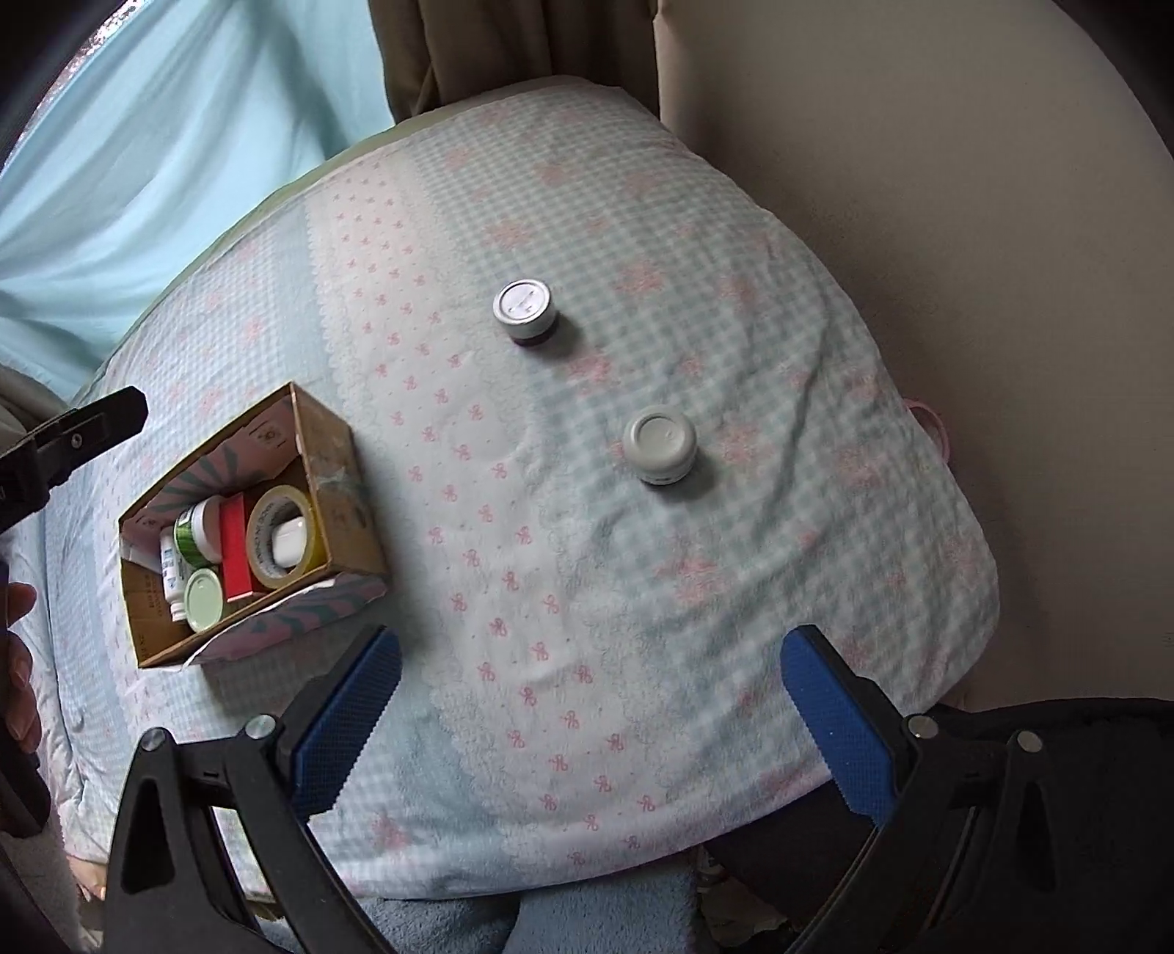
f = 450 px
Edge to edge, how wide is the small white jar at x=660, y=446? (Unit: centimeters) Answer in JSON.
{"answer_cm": 6}
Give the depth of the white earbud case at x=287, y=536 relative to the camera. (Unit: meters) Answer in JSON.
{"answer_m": 0.36}
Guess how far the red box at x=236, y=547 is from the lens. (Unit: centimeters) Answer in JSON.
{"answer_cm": 34}
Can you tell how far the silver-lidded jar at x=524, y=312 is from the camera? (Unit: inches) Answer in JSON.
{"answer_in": 14}
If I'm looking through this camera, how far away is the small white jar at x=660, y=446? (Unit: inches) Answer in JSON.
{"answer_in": 13}
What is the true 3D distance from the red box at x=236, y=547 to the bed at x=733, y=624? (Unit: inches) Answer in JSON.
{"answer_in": 18}
